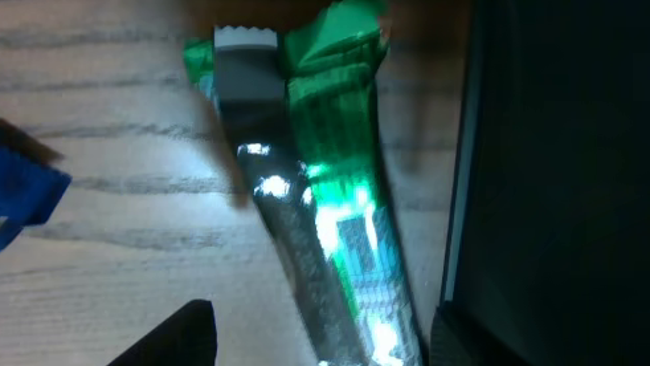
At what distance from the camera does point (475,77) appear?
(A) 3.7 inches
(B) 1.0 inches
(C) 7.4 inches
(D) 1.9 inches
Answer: (A)
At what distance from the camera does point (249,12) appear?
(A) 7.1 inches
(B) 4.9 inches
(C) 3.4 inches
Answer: (C)
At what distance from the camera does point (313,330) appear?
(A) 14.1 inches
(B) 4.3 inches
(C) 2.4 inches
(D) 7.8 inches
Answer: (B)
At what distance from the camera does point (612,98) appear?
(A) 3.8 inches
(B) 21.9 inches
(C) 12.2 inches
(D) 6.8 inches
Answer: (A)
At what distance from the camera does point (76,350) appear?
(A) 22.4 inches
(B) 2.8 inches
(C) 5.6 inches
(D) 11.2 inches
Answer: (C)
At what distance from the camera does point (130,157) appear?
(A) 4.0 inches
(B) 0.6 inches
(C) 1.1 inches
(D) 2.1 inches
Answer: (A)
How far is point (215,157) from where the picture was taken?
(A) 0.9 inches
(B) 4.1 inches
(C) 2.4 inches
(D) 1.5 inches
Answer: (B)
